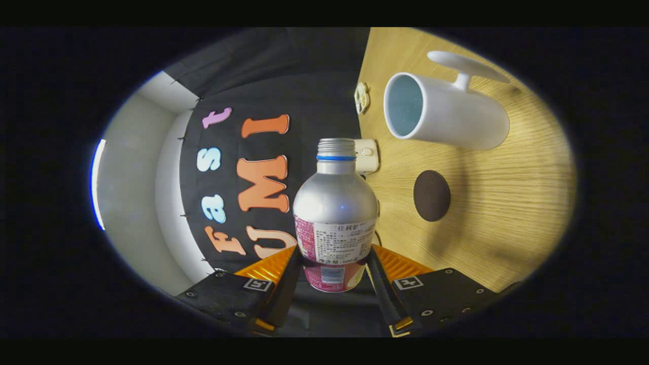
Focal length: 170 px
[request] So how far away from us is the point at (x=418, y=268) in this picture? Round it.
[reply] ~9 centimetres
[request] Where along the depth axis is the point at (x=313, y=246), counting from the camera? Round it.
[reply] ~11 centimetres
[request] Depth of the point at (x=373, y=204) from the viewer? Round it.
[reply] ~11 centimetres
